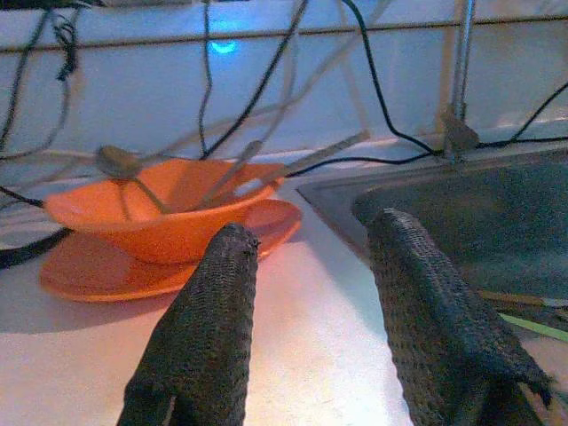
### Find the depth of the bowl at (169, 222). Use centimetres. Roughly is fine. Answer in JSON.
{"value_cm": 24}

### Find the depth of pixel (127, 28). Use centimetres. Roughly is fine. Answer in JSON.
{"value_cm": 43}

### Find the depth of pixel (473, 310). Use centimetres. Roughly is fine. Answer in JSON.
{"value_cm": 6}

### Find the depth of pixel (351, 297). Use centimetres. Roughly is fine. Answer in JSON.
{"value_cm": 25}

### Find the depth of pixel (487, 155). Use centimetres. Roughly is fine. Answer in JSON.
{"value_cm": 59}

### Find the depth of pixel (170, 345). Use centimetres. Roughly is fine. Answer in JSON.
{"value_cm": 6}

